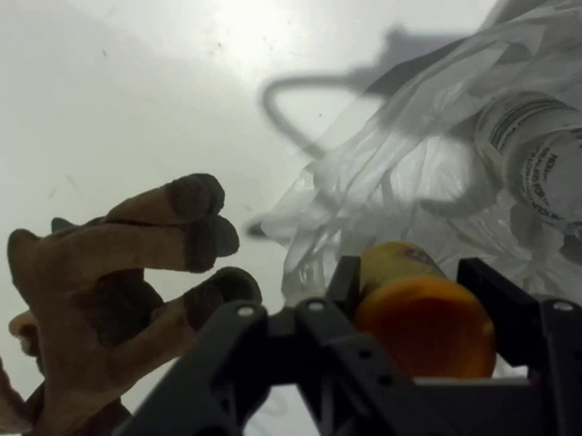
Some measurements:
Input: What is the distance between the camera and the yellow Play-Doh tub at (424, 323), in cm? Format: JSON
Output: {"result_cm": 13.0}
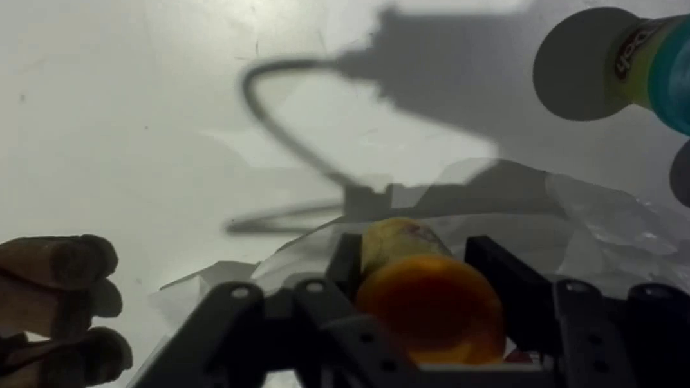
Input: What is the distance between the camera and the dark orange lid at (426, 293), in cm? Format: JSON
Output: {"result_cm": 13.9}
